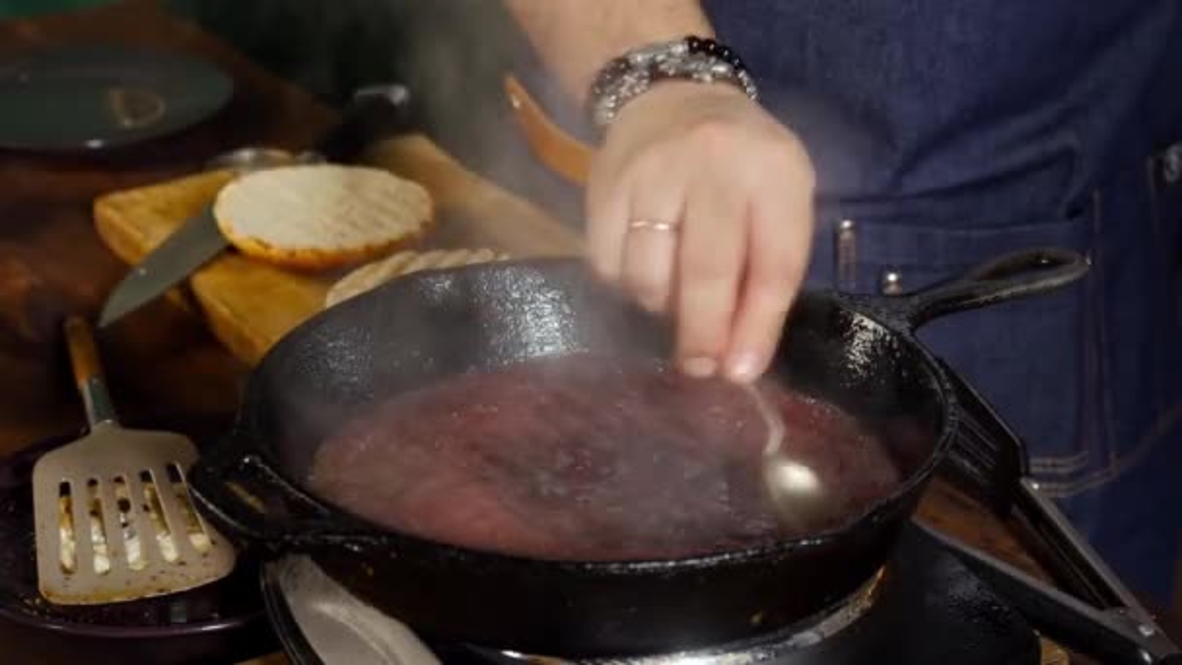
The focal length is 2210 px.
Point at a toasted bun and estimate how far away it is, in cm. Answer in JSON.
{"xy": [321, 214], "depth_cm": 119.1}
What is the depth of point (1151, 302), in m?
1.255
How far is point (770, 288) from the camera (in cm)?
86.2
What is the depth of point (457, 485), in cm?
82.1
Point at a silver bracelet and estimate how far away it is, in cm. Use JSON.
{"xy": [661, 69], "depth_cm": 100.7}
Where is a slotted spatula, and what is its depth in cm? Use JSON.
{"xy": [119, 506], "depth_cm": 90.6}
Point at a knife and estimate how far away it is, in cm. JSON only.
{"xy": [205, 230], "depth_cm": 118.6}
